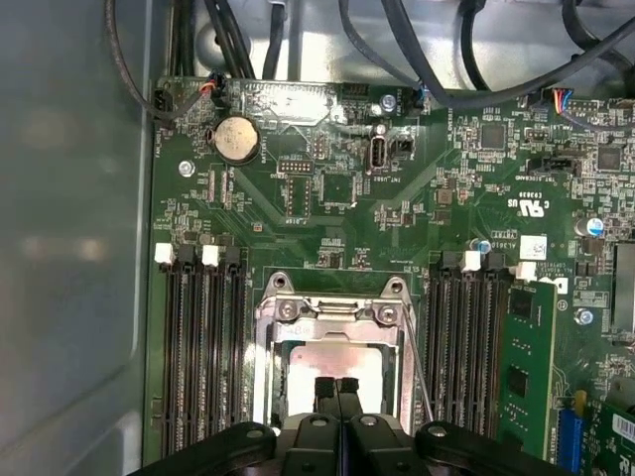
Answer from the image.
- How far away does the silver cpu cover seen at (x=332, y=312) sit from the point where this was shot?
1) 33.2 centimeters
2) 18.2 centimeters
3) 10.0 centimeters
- 2
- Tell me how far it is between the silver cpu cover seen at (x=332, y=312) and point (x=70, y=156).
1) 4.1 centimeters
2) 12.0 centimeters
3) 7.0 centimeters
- 2
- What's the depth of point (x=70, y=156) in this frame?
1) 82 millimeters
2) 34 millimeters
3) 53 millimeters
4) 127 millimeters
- 4
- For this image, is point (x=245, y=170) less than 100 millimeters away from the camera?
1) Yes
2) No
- 2
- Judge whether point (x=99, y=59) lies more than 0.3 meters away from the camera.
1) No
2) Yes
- 1
